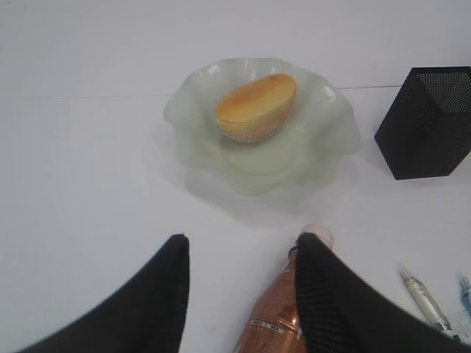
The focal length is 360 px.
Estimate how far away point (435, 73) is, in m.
0.392
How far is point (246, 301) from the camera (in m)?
0.328
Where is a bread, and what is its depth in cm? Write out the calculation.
Location: (254, 110)
Endpoints: (249, 83), (269, 136)
Apparent size = sqrt((269 - 249)**2 + (136 - 83)**2) = 57 px
Physical size ~ 6.6 cm
Depth = focal length * physical size / apparent size = 360 * 6.6 / 57 = 41.7 cm
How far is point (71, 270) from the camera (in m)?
0.337
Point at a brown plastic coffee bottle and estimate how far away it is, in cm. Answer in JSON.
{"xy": [272, 331], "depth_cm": 26.1}
